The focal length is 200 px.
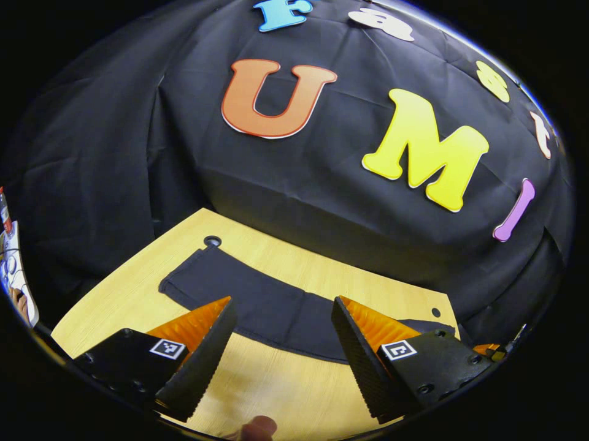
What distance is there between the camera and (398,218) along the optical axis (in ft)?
1.558

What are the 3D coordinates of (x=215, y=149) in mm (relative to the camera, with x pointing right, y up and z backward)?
(-239, 248, -525)

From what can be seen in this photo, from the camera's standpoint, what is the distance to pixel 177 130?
1.685 ft

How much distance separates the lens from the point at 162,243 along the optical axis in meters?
0.462

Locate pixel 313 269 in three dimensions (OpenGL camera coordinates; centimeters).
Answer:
(5.7, -16.3, -55.4)

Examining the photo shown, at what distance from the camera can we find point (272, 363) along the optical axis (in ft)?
0.906

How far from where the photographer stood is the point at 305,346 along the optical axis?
1.063 ft

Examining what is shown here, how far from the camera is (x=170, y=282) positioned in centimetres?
35.2

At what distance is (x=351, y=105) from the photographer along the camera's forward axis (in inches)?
15.34

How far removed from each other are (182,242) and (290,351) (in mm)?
427

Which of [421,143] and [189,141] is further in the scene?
[189,141]

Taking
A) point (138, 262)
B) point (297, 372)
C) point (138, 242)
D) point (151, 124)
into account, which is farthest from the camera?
point (138, 242)

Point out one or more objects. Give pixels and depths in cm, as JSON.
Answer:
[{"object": "black cloth wall", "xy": [297, 184], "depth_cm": 51.9}, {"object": "tabletop", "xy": [212, 241], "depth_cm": 54.4}, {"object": "wooden table", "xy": [132, 300], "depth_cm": 27.7}]

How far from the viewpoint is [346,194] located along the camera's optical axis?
0.490 metres

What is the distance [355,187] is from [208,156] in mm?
444

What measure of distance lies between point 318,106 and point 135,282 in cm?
65.2

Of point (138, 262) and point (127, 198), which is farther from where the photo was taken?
point (127, 198)

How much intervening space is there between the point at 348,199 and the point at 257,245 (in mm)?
309
